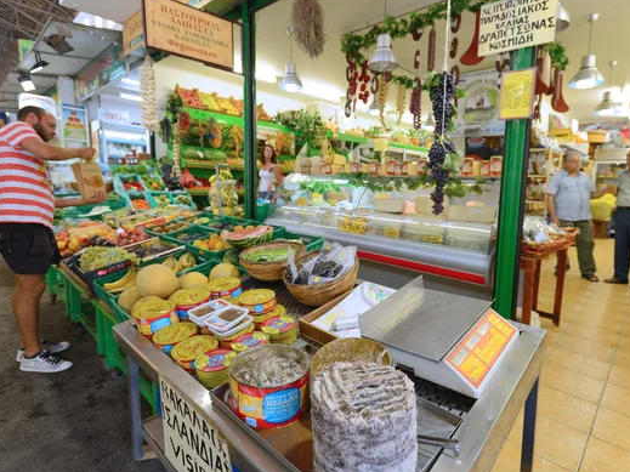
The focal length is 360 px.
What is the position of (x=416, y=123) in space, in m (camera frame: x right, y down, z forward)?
(0.91, -1.00, 3.20)

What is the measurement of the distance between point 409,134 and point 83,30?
6.45m

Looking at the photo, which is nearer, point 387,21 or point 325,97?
point 387,21

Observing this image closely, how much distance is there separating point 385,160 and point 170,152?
4.52m

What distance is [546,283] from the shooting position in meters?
5.47

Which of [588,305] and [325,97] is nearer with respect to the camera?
[588,305]

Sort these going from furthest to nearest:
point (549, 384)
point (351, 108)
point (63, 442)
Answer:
point (351, 108) → point (549, 384) → point (63, 442)

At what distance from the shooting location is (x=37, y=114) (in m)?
2.70

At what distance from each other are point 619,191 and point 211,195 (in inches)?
224

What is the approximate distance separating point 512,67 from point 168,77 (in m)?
6.33

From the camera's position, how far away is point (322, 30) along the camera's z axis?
313cm

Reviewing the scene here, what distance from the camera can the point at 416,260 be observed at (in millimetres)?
2701

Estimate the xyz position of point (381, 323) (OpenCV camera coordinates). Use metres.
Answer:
(0.21, 0.27, 1.13)

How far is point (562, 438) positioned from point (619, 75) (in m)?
8.95

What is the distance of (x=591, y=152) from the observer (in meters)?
11.8

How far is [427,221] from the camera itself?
2925 mm

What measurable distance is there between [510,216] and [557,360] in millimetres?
1558

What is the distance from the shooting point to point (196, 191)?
6.29 meters

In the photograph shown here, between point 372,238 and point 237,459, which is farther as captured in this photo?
point 372,238

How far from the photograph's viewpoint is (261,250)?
7.01ft

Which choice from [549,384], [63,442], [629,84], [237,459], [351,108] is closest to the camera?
[237,459]

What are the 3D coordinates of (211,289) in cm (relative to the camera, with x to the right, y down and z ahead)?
(-47, 25, 167)

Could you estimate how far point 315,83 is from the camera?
832cm
